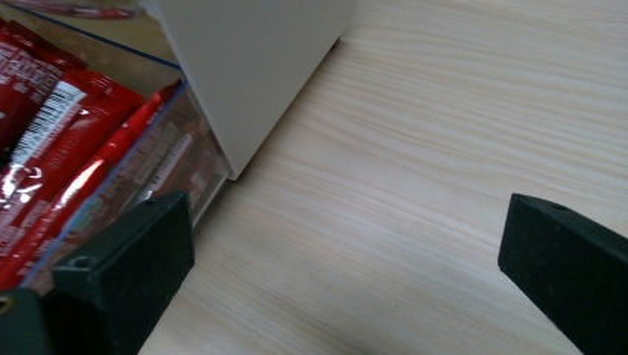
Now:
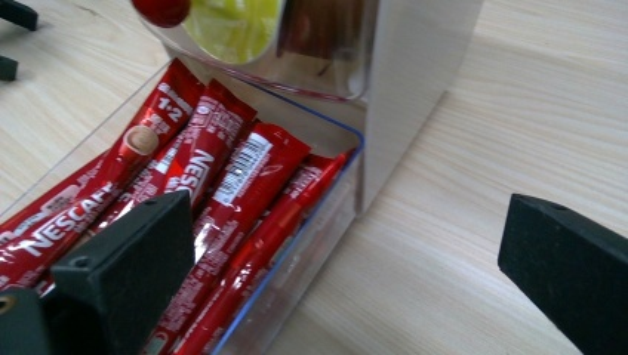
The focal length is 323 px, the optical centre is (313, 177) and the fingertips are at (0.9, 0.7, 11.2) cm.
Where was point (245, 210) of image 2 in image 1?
[46, 173]
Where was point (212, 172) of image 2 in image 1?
[7, 132]
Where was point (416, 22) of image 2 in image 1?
out of view
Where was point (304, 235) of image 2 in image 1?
[122, 196]
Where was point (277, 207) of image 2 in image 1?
[84, 165]
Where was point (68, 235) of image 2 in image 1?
out of view
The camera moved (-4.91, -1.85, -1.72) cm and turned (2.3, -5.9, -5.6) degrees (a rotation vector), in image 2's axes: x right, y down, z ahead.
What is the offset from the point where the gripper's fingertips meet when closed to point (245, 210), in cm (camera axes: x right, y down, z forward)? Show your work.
Same point in image 1: (46, 173)
Lens distortion: small
Corrected for the turn = (46, 173) rotated by (-2.3, 5.9, 5.6) degrees = (99, 163)
Parallax in x = 99 - 245 = -146 px
Pixels from centre = 99 - 313 = -214 px
Depth = (focal length * move right - pixels from centre * move ahead) / parallax = (323 * (-4.91) - (-214) * (-1.72)) / (-146) = (-1585.93 - 368.08) / (-146) = -1954.01 / (-146) = 13.4 cm
Right of the camera = (x - centre x) * depth / focal length = (245 - 313) * 13.4 / 323 = -2.8 cm
Down from the camera = (y - centre y) * depth / focal length = (210 - 177) * 13.4 / 323 = 1.4 cm
From the fingertips = (right, down, depth) - fingertips = (-2.8, 1.4, 13.4) - (0.9, 0.7, 11.2) = (-3.7, 0.7, 2.2) cm
Would the fingertips close on that exact spot? no
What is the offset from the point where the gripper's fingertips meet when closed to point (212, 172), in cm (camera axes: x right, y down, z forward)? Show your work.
Same point in image 1: (7, 132)
Lens distortion: small
Corrected for the turn = (7, 132) rotated by (-2.3, 5.9, 5.6) degrees = (71, 123)
Parallax in x = 71 - 212 = -141 px
Pixels from centre = 71 - 313 = -242 px
Depth = (focal length * move right - pixels from centre * move ahead) / parallax = (323 * (-4.91) - (-242) * (-1.72)) / (-141) = (-1585.93 - 416.24) / (-141) = -2002.17 / (-141) = 14.2 cm
Right of the camera = (x - centre x) * depth / focal length = (212 - 313) * 14.2 / 323 = -4.4 cm
Down from the camera = (y - centre y) * depth / focal length = (172 - 177) * 14.2 / 323 = -0.2 cm
From the fingertips = (right, down, depth) - fingertips = (-4.4, -0.2, 14.2) - (0.9, 0.7, 11.2) = (-5.3, -0.9, 3.0) cm
Would the fingertips close on that exact spot? no
